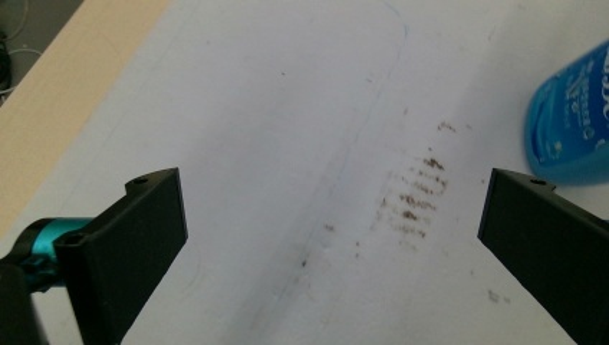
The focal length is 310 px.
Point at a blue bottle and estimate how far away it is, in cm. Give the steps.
Location: (568, 118)
Endpoints: (566, 66), (566, 183)
Apparent size = 183 - 66 = 117 px
True size ≈ 8.3 cm
Distance = focal length * true size / apparent size = 310 * 8.3 / 117 = 22.0 cm
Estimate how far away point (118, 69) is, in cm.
27.7
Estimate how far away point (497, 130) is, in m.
0.248
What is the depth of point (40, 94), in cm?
27.5
